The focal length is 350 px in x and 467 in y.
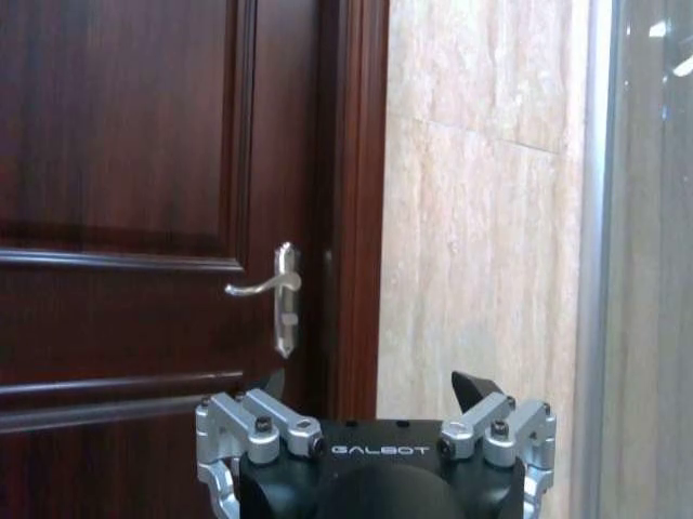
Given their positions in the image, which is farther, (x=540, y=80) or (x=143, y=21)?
(x=540, y=80)

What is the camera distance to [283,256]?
577mm

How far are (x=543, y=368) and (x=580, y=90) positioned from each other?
44.4cm

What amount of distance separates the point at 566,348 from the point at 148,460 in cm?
78.2

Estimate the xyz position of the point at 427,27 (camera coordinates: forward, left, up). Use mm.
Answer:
(583, -121, 294)

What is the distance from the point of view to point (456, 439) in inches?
4.85

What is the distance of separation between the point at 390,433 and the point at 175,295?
1.579ft

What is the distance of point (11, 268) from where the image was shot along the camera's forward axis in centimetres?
44.7

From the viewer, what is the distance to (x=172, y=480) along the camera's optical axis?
529 mm

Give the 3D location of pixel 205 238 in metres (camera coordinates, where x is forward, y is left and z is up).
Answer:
(0.539, 0.228, 0.029)

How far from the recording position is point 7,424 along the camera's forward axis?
1.473 feet

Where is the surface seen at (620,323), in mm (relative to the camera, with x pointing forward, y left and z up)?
(742, -562, -95)

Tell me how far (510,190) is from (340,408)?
1.423ft

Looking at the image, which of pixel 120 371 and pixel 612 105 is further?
pixel 612 105

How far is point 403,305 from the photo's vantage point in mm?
572

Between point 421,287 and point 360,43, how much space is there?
0.300 m

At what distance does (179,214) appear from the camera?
524 mm

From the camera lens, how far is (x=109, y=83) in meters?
0.485

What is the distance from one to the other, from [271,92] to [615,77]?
2.322 feet

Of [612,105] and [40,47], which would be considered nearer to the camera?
[40,47]

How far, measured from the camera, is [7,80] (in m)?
0.442
